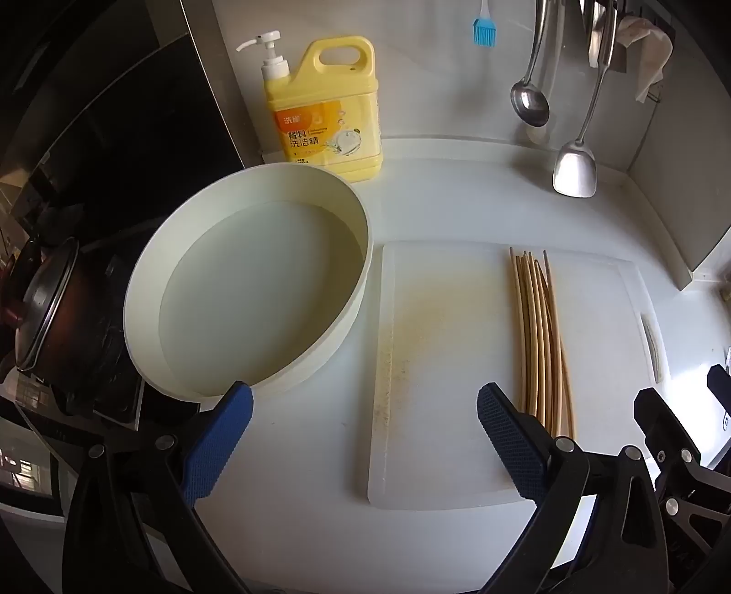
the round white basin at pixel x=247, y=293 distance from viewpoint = 282 millimeters
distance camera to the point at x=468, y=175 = 383 millimeters
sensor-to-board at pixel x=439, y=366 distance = 241 millimeters
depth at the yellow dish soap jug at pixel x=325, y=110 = 275 millimeters
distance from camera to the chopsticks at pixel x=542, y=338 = 230 millimeters
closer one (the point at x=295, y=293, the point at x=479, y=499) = the point at x=479, y=499
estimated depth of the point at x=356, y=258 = 292 millimeters
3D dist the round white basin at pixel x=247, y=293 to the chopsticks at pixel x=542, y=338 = 305 millimeters
